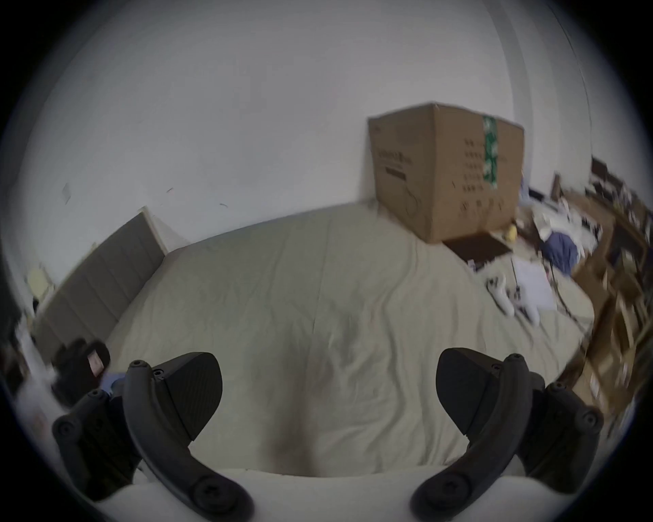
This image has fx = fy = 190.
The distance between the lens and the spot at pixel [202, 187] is thirty-seven inches.
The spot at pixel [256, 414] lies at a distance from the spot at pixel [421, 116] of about thirty-five inches.
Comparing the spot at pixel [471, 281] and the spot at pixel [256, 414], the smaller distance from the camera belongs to the spot at pixel [256, 414].
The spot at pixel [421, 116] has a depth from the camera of eighteen inches.
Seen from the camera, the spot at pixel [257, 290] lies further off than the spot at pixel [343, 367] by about nine inches.
